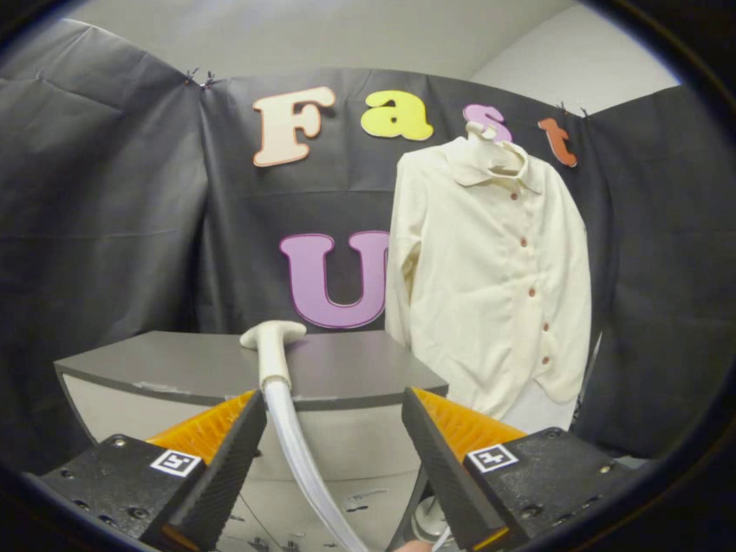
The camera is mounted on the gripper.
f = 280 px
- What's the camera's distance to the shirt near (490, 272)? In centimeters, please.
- around 44.0cm
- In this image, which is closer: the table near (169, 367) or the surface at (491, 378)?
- the table near (169, 367)
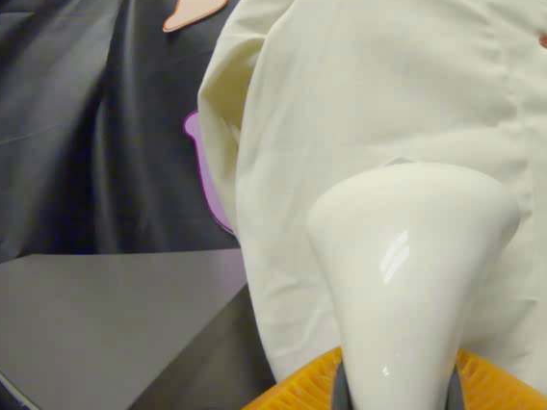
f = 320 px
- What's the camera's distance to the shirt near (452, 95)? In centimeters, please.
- around 15.3cm
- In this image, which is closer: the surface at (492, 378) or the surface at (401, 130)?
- the surface at (492, 378)
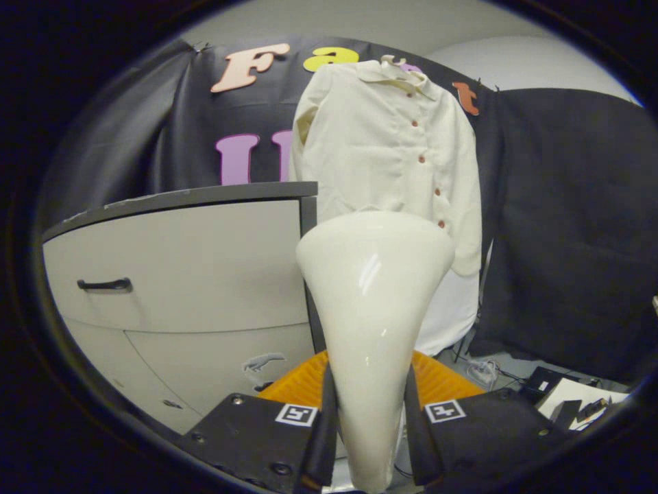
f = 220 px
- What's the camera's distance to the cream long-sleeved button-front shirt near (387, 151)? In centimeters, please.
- around 37.5cm
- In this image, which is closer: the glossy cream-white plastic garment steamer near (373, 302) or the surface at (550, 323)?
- the glossy cream-white plastic garment steamer near (373, 302)
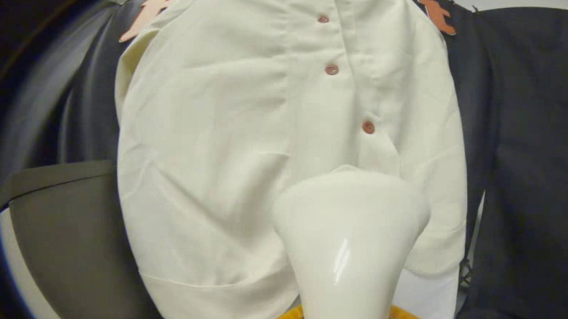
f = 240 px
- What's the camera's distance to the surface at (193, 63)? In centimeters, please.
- around 22.8cm
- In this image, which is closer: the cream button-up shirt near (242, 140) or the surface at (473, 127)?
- the cream button-up shirt near (242, 140)
